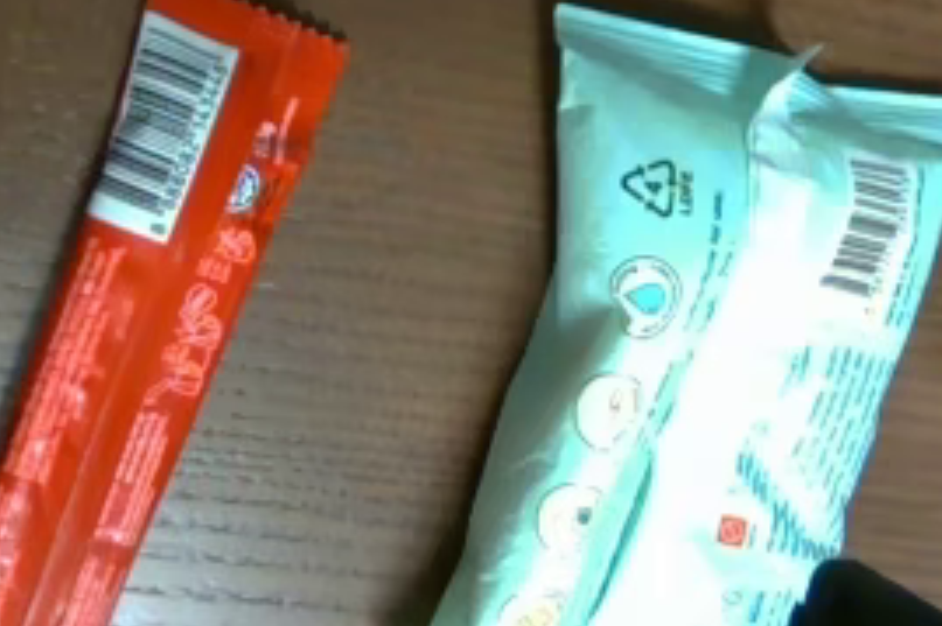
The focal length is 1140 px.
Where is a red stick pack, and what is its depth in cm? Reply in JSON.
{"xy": [236, 68], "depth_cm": 18.0}
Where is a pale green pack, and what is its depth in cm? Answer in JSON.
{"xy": [758, 183], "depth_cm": 18.2}
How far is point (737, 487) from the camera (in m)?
0.197
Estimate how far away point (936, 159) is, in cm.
19.9
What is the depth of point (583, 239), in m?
0.183
